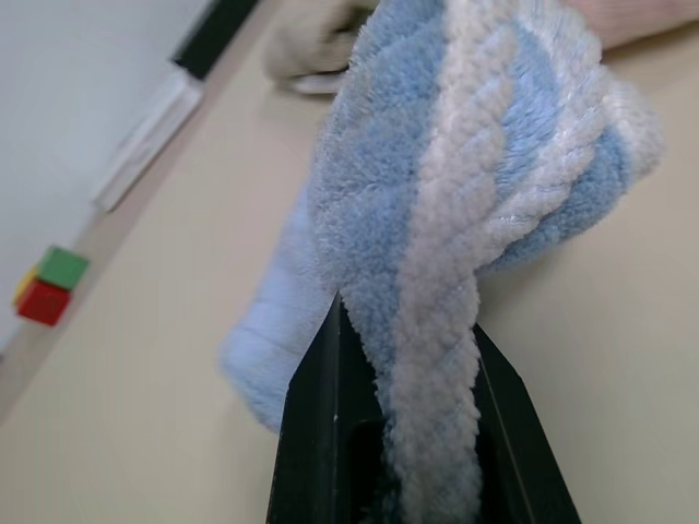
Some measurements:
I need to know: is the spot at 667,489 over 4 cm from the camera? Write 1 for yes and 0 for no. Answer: 1
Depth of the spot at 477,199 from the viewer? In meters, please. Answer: about 0.061 m
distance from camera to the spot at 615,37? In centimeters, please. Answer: about 14.8 cm
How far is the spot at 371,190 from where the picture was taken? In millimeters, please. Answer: about 68 mm
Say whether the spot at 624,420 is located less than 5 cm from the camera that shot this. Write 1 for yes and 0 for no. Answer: 0
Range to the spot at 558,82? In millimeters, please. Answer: about 72 mm
